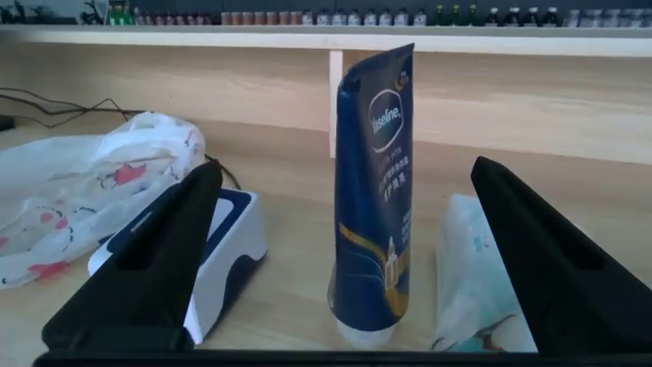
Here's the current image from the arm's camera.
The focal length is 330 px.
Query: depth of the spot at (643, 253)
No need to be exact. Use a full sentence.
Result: The spot at (643, 253) is at a depth of 0.33 m.
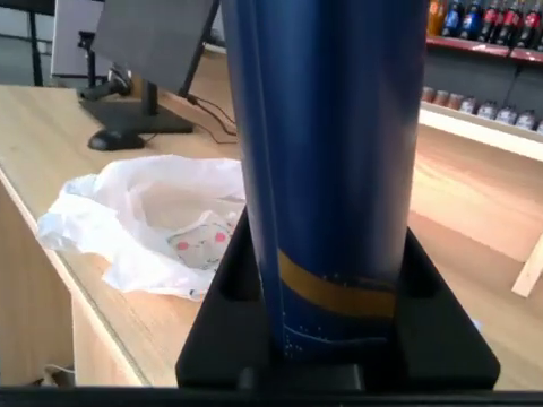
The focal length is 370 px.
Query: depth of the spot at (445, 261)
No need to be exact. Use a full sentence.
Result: The spot at (445, 261) is at a depth of 0.47 m.
